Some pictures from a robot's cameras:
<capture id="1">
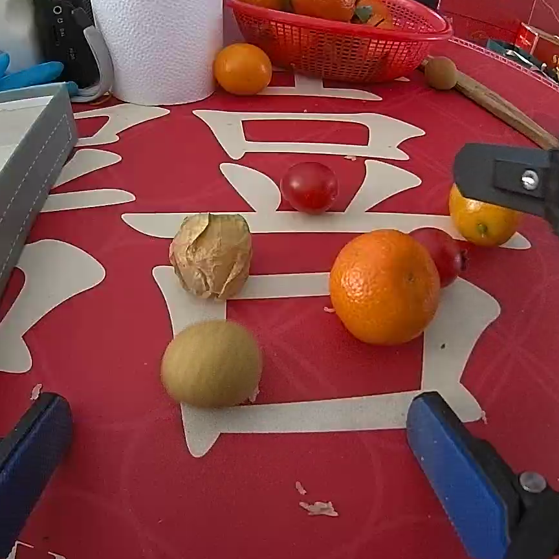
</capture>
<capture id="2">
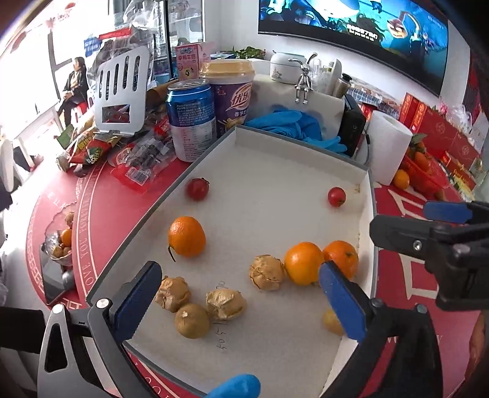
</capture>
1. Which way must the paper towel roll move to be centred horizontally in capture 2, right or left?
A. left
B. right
A
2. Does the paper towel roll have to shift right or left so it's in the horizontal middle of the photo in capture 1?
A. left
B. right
B
